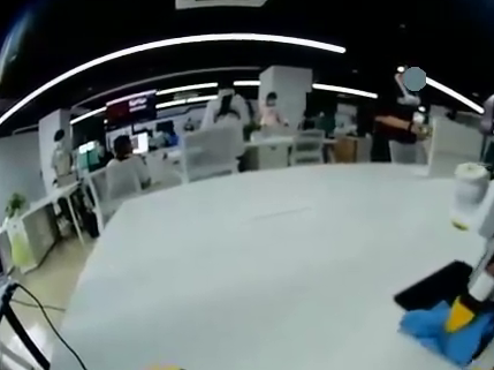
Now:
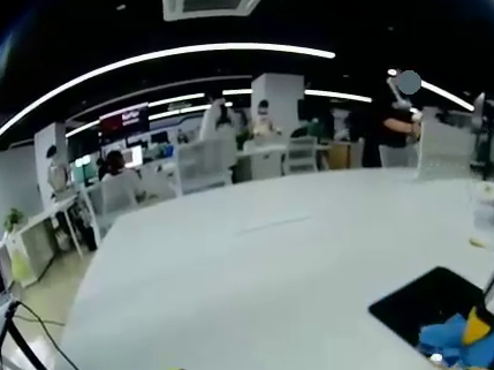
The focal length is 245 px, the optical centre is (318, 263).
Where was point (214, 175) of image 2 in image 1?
[221, 164]
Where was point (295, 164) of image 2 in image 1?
[302, 156]
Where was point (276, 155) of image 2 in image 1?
[283, 146]
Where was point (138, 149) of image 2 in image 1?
[144, 136]
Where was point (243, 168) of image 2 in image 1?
[250, 158]
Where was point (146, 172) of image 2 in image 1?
[152, 159]
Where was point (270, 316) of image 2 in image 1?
[283, 306]
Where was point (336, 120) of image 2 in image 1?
[343, 115]
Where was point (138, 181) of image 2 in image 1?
[144, 168]
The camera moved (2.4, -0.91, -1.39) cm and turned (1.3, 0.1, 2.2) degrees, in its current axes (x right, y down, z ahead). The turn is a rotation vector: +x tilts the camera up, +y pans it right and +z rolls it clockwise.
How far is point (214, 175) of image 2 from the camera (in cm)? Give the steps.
Same point in image 1: (221, 164)
Lens distortion: too large to triangulate
Depth ~ 189.2 cm
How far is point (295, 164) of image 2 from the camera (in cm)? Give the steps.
Same point in image 1: (302, 156)
Lens distortion: too large to triangulate
Depth ~ 309.9 cm
